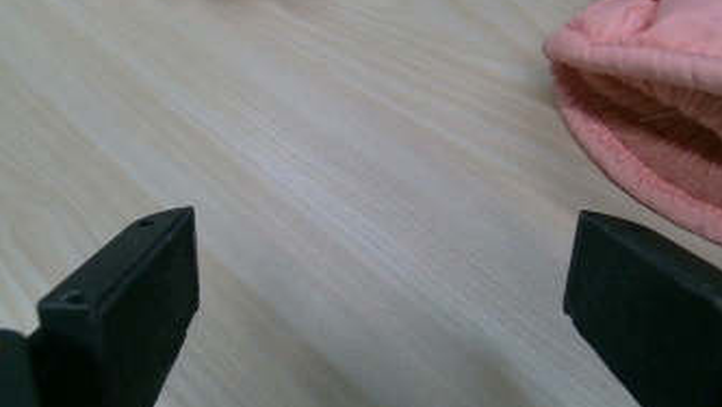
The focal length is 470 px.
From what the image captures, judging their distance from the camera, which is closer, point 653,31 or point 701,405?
point 701,405

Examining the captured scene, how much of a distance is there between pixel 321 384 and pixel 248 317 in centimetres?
2.8

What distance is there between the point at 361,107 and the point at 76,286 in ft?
0.409

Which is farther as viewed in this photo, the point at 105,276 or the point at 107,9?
the point at 107,9

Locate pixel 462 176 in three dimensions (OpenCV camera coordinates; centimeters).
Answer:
(3.3, -0.9, 15.5)

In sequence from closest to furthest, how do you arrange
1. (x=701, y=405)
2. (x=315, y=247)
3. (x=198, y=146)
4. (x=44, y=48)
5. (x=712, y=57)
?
(x=701, y=405) → (x=712, y=57) → (x=315, y=247) → (x=198, y=146) → (x=44, y=48)

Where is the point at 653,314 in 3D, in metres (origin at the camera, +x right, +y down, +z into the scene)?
(0.044, 0.017, 0.074)

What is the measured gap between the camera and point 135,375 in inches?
2.72

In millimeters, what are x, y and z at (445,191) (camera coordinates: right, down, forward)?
(27, -4, 153)

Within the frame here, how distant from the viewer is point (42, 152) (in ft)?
0.539

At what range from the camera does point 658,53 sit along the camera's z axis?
119 mm

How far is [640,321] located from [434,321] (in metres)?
0.061

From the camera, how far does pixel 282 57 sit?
7.33 inches

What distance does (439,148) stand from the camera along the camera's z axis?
0.530 ft

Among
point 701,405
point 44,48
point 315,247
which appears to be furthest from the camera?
point 44,48

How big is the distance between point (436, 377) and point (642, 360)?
0.187 ft

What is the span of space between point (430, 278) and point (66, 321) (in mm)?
98

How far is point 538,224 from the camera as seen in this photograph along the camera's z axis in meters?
0.146

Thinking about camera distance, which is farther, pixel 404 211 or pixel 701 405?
pixel 404 211

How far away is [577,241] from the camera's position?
92mm

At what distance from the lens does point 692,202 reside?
0.142m

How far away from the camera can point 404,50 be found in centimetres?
18.6

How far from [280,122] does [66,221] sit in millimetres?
79
